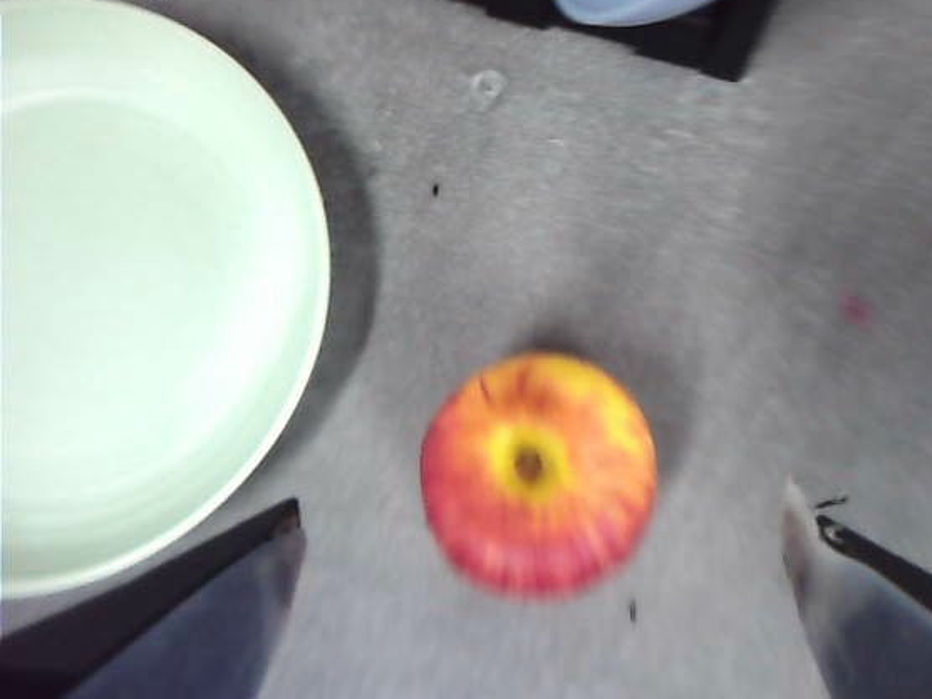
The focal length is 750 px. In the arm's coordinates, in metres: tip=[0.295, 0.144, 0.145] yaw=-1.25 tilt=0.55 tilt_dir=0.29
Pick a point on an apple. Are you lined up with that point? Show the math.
Apple: pixel (538, 453)
Going straight down, the gripper lands at: (542, 518)
Error right in the picture ≈ -0.002 m
Error up in the picture ≈ 0.017 m
Picture right, in the arm's axes = (cos(yaw), sin(yaw)) = (cos(-1.25), sin(-1.25)) = (0.315, -0.949)
Picture up, in the arm's axes = (-sin(yaw), cos(yaw)) = (0.949, 0.315)
Move = error right × picture right + error up × picture up = -0.002 × (0.315, -0.949) + 0.017 × (0.949, 0.315) = (0.016, 0.007) m
Target = tip + move = (0.295, 0.144) + (0.016, 0.007) = (0.311, 0.151) m
Distance to move = √(0.016² + 0.007²) = 0.017 m
Lined up (within 0.02 m)? 0.017 < 0.02, so yes
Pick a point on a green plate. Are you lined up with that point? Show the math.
Green plate: pixel (165, 230)
Going straight down, the gripper lands at: (542, 518)
Error right in the picture ≈ -0.134 m
Error up in the picture ≈ 0.099 m
Picture right, in the arm's axes = (cos(yaw), sin(yaw)) = (cos(-1.25), sin(-1.25)) = (0.315, -0.949)
Picture up, in the arm's axes = (-sin(yaw), cos(yaw)) = (0.949, 0.315)
Move = error right × picture right + error up × picture up = -0.134 × (0.315, -0.949) + 0.099 × (0.949, 0.315) = (0.052, 0.158) m
Target = tip + move = (0.295, 0.144) + (0.052, 0.158) = (0.347, 0.302) m
Distance to move = √(0.052² + 0.158²) = 0.166 m
Lined up (within 0.02 m)? 0.166 ≥ 0.02, so no
